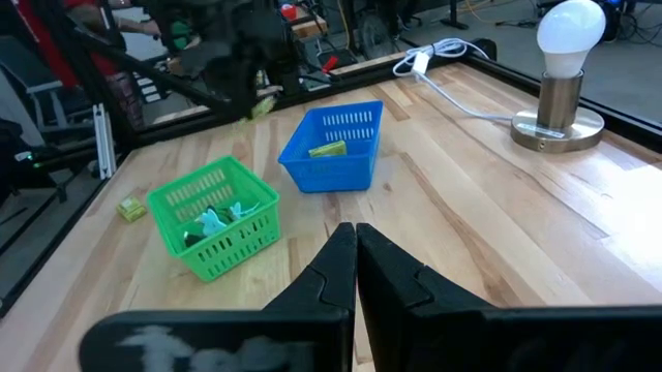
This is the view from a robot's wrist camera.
1. Does the gap between the lens and the point at x=409, y=35 exceed 1500 millimetres?
yes
2. Okay, the point at x=192, y=166 versus the point at x=378, y=246: which one's closer to the camera?
point at x=378, y=246
3. Camera distance of the point at x=422, y=150 in mm? Digits only.
455
4. What's the range from the camera to the point at x=479, y=125 in mm? Digits only.
474
5. What's the z-distance of the point at x=242, y=193 from the camera in mm? Digits only.
437
6. What's the depth to the point at x=445, y=137 in mm? Digits only.
469
